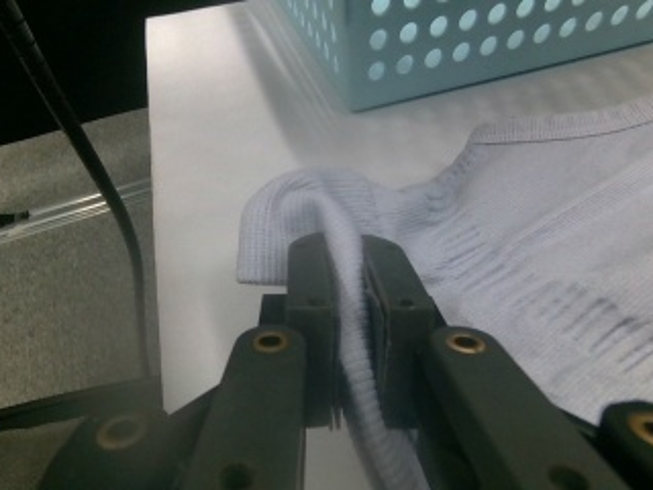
Is the spot at column 478, row 160 at less than 0.3 m from the camera? -> yep
Is the spot at column 621, row 84 farther from the camera than the spot at column 647, row 252, or is it the other way around? -> the spot at column 621, row 84
Please tell me the depth of the spot at column 617, row 47 as seen from the camera. -> 0.254 m
Camera-to-spot at column 580, row 346 range? -> 0.122 m
Depth of the spot at column 119, row 117 from the viewer? -> 1.433 m
